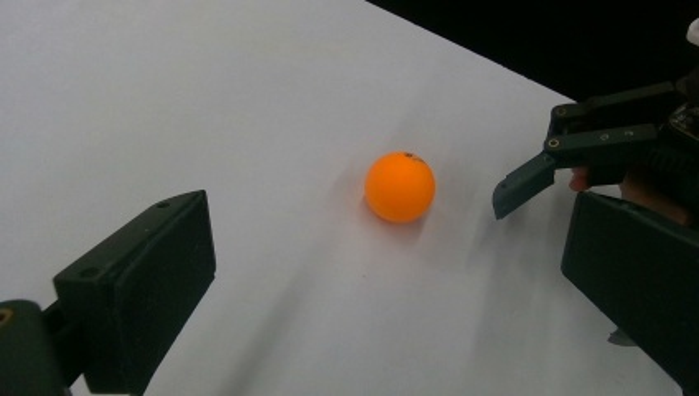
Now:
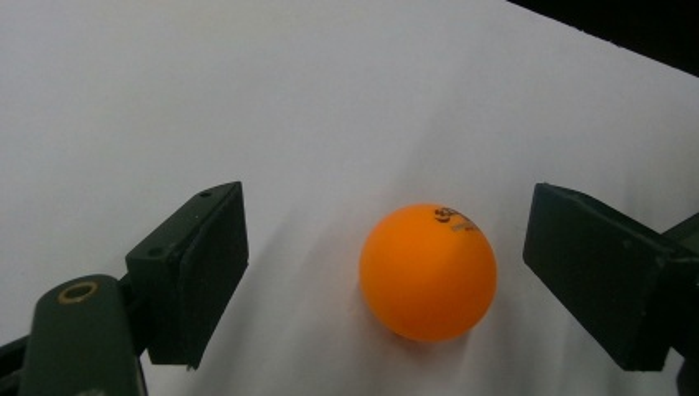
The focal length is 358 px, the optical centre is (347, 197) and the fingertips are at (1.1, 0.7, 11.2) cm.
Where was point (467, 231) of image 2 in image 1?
[419, 163]
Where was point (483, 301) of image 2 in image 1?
[429, 195]
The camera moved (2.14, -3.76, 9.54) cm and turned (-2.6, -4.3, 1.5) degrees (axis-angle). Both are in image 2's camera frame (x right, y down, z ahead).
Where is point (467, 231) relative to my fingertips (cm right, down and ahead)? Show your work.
Match in image 1: (419, 163)
Lens distortion: small
With the camera's turn undone = (419, 163) rotated by (2.6, 4.3, -1.5) degrees = (447, 143)
Parallax in y = 143 − 231 = -88 px
Pixels from centre = 143 − 197 = -54 px
Depth = (focal length × move down − pixels from centre × move ahead) / parallax = (358 × (-3.76) − (-54) × 9.54) / (-88) = (-1346.08 − (-515.16)) / (-88) = -830.92 / (-88) = 9.4 cm
Right of the camera = (x − centre x) × depth / focal length = (467 − 347) × 9.4 / 358 = 3.2 cm
Down from the camera = (y − centre y) × depth / focal length = (231 − 197) × 9.4 / 358 = 0.9 cm
Offset = (right, down, depth) − fingertips = (3.2, 0.9, 9.4) − (1.1, 0.7, 11.2) = (2.1, 0.2, -1.8) cm
If I closed now, would that point be between the fingertips? maybe
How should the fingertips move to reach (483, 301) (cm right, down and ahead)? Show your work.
Match in image 1: (429, 195)
Lens distortion: small
With the camera's turn undone = (429, 195) rotated by (2.6, 4.3, -1.5) degrees = (458, 176)
Parallax in y = 176 − 301 = -125 px
Pixels from centre = 176 − 197 = -21 px
Depth = (focal length × move down − pixels from centre × move ahead) / parallax = (358 × (-3.76) − (-21) × 9.54) / (-125) = (-1346.08 − (-200.34)) / (-125) = -1145.74 / (-125) = 9.2 cm
Right of the camera = (x − centre x) × depth / focal length = (483 − 347) × 9.2 / 358 = 3.5 cm
Down from the camera = (y − centre y) × depth / focal length = (301 − 197) × 9.2 / 358 = 2.7 cm
Offset = (right, down, depth) − fingertips = (3.5, 2.7, 9.2) − (1.1, 0.7, 11.2) = (2.4, 2.0, -2.0) cm
If I closed now, would that point be between the fingertips? maybe
